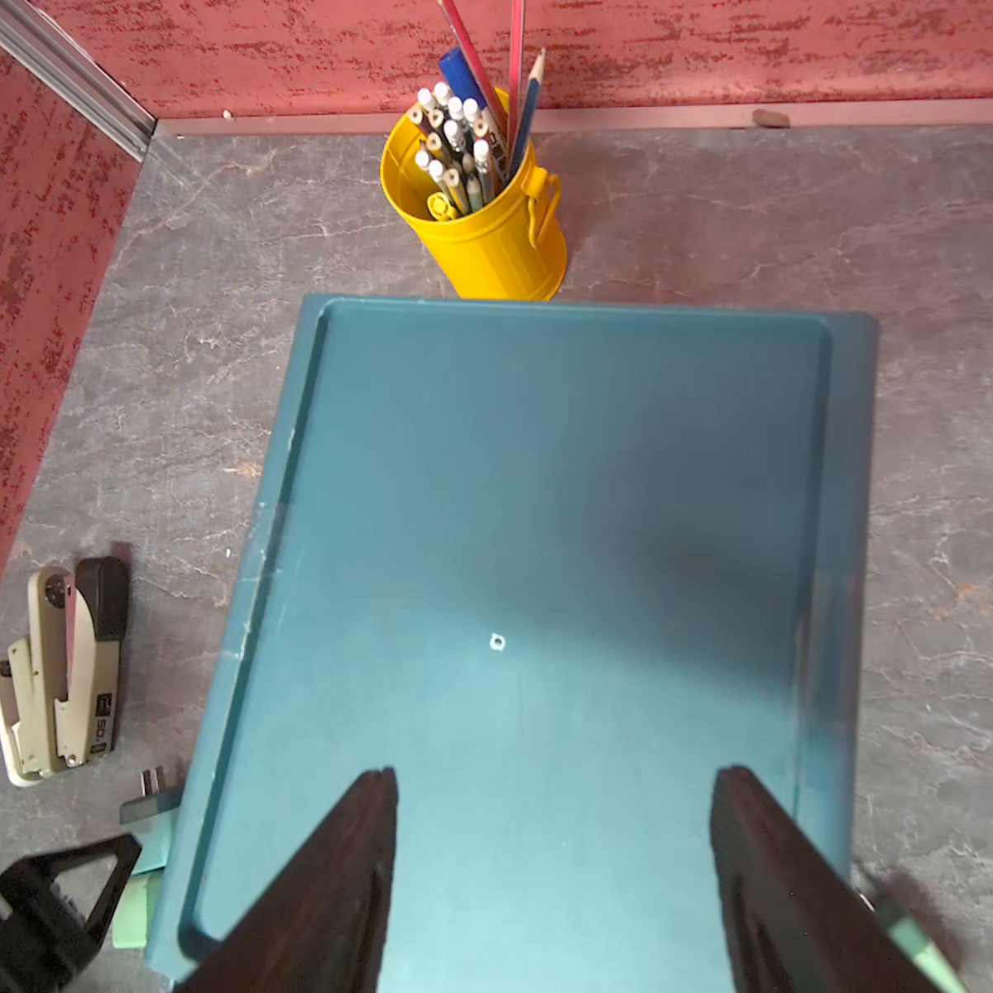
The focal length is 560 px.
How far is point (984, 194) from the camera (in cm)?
36.6
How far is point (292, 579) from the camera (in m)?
0.178
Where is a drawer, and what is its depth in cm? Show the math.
Location: (534, 516)
Edges: (224, 634), (861, 664)
Apparent span = sqrt((861 - 224)^2 + (664 - 634)^2) = 638 px
Physical span: about 18.3 cm
Depth = focal length * physical span / apparent span = 560 * 18.3 / 638 = 16.1 cm
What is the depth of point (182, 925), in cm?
16.1
